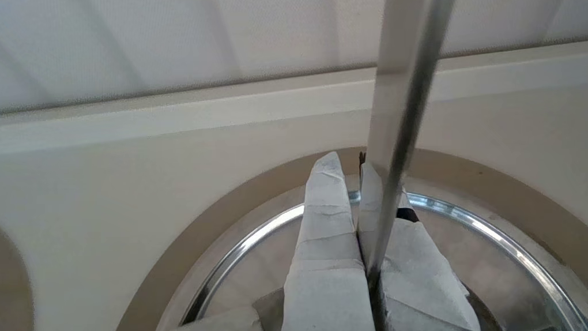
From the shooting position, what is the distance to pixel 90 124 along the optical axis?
320 millimetres

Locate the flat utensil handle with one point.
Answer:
(409, 89)

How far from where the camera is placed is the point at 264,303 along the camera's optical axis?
21.5cm

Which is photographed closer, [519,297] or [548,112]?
[519,297]

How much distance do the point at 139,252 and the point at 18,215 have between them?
11.2 centimetres

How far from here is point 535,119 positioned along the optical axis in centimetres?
27.4

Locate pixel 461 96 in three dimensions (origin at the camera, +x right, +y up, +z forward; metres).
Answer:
(0.138, 0.057, 0.296)

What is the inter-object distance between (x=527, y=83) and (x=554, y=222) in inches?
4.99

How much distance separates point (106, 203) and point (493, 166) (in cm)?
28.4

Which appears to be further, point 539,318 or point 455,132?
point 455,132

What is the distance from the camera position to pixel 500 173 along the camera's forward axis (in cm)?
24.9

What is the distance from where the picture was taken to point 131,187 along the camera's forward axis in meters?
0.291

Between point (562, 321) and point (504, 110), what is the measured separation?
16.4 centimetres

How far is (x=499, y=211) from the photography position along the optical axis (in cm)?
22.8

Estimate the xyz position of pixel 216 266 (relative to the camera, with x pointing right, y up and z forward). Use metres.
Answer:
(-0.047, -0.062, 0.230)

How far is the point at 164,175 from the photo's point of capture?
29.2 cm

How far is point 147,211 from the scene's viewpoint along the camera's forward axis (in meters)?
0.274
